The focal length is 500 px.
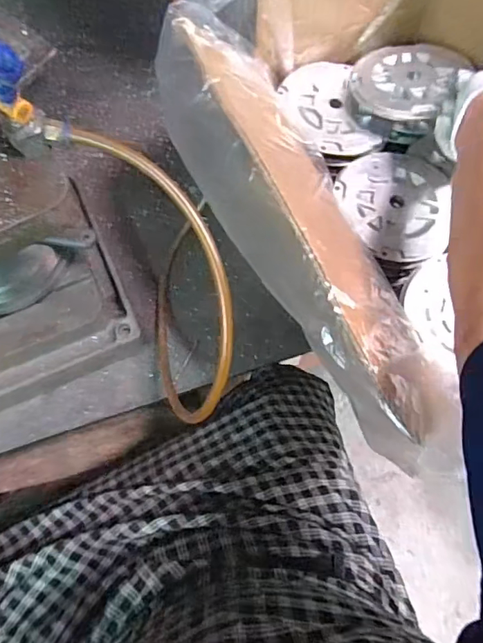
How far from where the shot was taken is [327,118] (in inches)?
22.54

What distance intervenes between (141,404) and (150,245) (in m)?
0.232

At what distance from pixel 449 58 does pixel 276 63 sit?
20.1 cm

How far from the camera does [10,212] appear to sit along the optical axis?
38.8 cm

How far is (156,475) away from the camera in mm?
663

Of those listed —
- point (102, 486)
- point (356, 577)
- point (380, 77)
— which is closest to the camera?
point (356, 577)

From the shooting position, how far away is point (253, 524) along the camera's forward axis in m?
0.540

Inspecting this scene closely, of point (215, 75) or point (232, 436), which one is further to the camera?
point (232, 436)

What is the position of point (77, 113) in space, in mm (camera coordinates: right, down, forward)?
(-253, -321, 763)

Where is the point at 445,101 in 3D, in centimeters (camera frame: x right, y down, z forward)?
(20.8, -22.5, 50.7)

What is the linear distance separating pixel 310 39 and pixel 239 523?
552 mm

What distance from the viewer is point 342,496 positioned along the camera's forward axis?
1.857ft

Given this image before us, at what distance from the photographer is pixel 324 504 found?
55.2 centimetres

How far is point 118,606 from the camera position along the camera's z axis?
1.645 ft

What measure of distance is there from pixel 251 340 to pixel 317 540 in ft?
0.889

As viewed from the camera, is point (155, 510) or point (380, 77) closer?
point (380, 77)

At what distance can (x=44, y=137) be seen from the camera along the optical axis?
0.393 metres

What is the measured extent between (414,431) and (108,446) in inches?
29.97

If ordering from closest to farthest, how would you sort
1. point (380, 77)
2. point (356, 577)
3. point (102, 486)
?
point (356, 577), point (380, 77), point (102, 486)

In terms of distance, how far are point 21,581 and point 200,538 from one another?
229 millimetres

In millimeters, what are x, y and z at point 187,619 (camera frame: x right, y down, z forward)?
(-42, 231, 385)

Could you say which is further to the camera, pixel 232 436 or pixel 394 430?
pixel 232 436

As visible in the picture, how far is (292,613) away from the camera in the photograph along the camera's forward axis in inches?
14.57
